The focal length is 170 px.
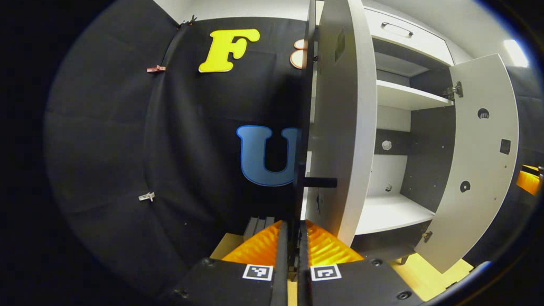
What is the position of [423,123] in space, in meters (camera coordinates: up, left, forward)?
(0.121, -0.592, 0.459)

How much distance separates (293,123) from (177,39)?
0.78m

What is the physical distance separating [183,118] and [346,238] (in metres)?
0.69

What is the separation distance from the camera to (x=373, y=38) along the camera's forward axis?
0.967ft

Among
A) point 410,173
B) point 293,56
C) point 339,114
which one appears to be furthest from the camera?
point 293,56

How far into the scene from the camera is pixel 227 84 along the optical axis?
64.9 cm

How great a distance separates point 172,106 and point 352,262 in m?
0.75

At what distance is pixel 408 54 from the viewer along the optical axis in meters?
0.31

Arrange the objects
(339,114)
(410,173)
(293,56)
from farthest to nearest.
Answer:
(293,56) → (410,173) → (339,114)

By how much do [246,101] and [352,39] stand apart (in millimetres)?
614

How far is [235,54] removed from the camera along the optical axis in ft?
2.11

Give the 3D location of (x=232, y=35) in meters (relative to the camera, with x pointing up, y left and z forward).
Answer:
(0.649, 0.223, 0.627)

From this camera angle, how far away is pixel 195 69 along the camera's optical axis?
0.63 meters

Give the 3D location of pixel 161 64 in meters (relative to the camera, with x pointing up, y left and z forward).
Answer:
(0.447, 0.537, 0.560)

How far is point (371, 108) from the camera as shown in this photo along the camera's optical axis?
0.293 feet

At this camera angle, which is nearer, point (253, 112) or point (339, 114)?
point (339, 114)

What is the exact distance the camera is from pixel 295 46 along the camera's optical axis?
2.106ft

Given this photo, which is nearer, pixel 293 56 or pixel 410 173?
pixel 410 173

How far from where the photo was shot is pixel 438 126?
0.37 metres

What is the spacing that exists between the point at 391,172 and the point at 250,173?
2.012ft

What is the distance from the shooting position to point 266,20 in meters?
0.63

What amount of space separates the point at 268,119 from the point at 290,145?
149mm

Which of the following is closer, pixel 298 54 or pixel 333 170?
pixel 333 170
